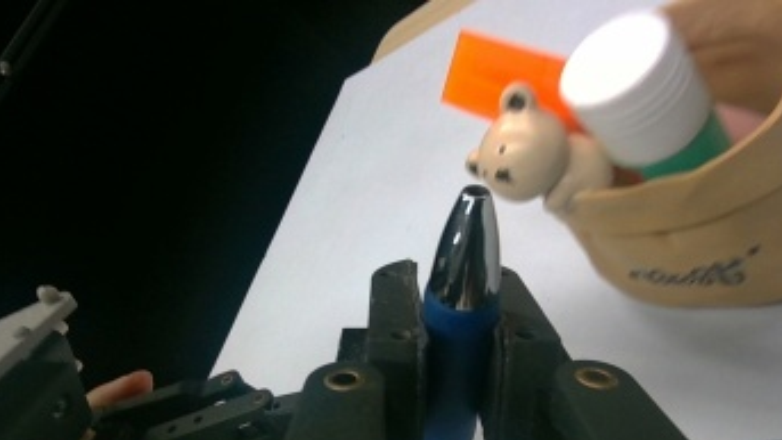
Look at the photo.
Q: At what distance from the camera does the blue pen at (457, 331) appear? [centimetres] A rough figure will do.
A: 8 cm
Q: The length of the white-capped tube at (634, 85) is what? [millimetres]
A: 35 mm
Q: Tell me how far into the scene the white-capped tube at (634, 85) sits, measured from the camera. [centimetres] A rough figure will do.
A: 10 cm
